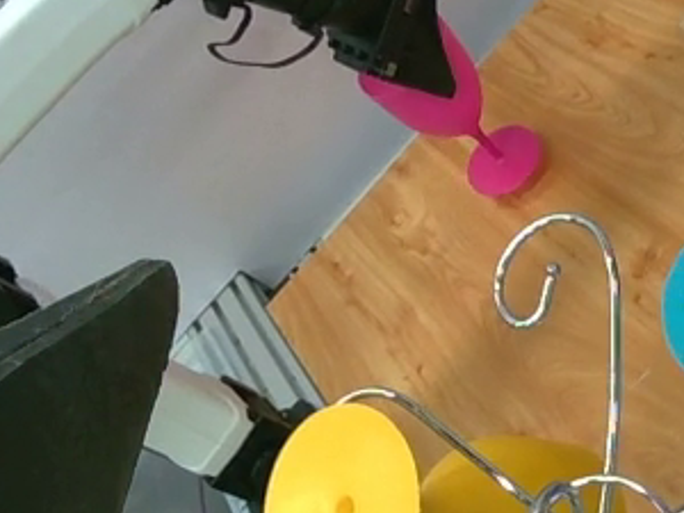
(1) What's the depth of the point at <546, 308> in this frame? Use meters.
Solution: approx. 0.715 meters
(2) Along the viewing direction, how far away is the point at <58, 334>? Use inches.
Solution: approx. 4.6 inches
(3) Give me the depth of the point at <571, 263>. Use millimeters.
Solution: approx. 733 millimeters
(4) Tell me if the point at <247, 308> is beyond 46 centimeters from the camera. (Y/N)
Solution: Y
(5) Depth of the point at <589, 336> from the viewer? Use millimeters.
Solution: approx. 692 millimeters
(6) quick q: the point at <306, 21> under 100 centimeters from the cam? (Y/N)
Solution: Y
